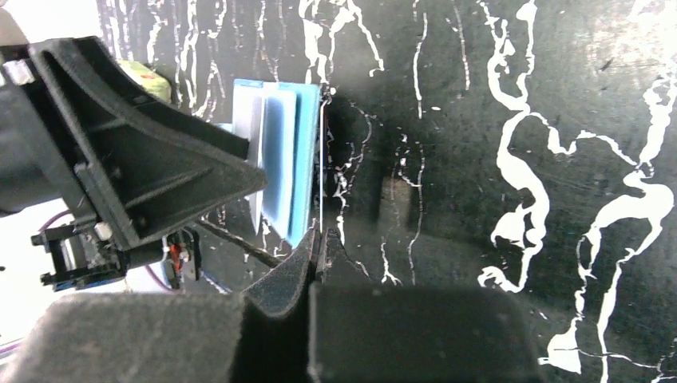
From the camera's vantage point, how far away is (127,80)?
21.1 centimetres

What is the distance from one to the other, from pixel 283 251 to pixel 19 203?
7.16 inches

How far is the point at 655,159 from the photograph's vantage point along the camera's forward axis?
127 mm

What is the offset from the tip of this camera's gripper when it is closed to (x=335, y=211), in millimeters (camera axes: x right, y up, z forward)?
(5, 5, 103)

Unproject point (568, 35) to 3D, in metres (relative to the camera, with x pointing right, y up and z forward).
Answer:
(0.093, 0.065, 0.139)

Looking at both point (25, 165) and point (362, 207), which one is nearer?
point (25, 165)

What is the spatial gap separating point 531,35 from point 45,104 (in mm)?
219

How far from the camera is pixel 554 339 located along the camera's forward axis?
0.161m

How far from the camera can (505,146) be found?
16.3 centimetres

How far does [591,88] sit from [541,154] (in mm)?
31

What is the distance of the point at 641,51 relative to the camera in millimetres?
125

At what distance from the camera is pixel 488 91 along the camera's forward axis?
0.541 feet

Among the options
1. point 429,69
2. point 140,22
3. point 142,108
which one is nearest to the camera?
point 429,69

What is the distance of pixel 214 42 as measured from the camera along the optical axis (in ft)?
1.103

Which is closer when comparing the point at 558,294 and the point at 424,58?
the point at 558,294

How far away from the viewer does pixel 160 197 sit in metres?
0.185

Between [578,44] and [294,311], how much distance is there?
15.2 cm

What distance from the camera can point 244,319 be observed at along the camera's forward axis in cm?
4.1

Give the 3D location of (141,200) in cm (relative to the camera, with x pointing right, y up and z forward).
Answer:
(-10.1, -0.3, 17.6)

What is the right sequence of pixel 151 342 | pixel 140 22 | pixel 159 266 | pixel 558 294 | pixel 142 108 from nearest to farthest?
pixel 151 342 < pixel 558 294 < pixel 142 108 < pixel 140 22 < pixel 159 266

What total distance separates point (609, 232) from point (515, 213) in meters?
0.037

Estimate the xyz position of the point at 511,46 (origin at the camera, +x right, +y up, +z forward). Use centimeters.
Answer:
(7.8, 6.7, 15.5)

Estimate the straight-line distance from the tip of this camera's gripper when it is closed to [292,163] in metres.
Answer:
0.068

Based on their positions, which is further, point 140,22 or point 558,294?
point 140,22

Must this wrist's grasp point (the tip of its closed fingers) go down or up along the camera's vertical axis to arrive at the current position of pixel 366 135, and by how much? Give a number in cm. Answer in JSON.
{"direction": "up", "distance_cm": 5.6}

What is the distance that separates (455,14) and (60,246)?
1.520 feet

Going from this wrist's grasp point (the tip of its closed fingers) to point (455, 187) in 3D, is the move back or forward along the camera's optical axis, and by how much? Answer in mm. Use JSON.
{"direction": "forward", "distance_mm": 35}
